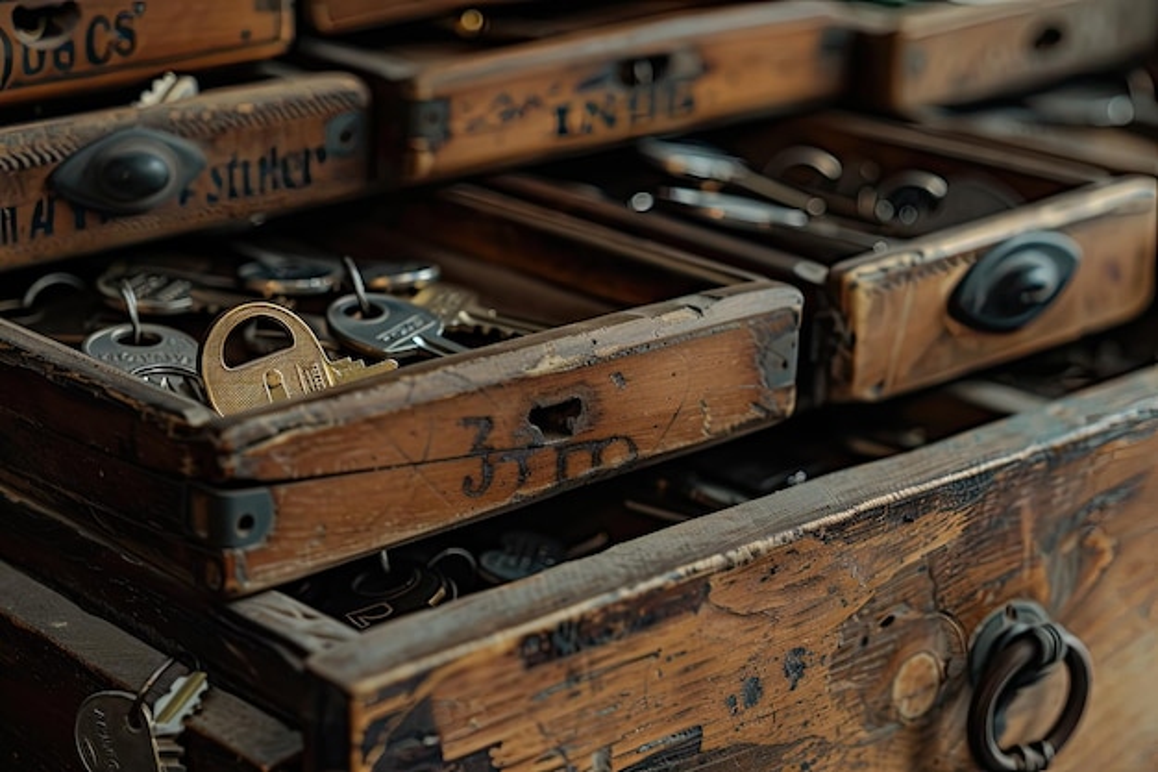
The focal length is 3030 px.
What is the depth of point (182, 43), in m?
0.865
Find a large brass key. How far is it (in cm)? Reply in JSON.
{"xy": [274, 365], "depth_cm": 78.2}
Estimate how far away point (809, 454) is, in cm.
93.8
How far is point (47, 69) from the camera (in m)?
0.837
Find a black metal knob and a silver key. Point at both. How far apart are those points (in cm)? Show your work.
Black metal knob: at (128, 171), depth ≈ 83.0 cm
Silver key: at (387, 326), depth ≈ 83.6 cm
Gap across the image ≈ 8.2 cm
Depth gap = 83.6 − 83.0 = 0.6 cm
Straight-line distance = √(gap across the image² + depth gap²) = √(8.2² + 0.6²) = 8.2 cm
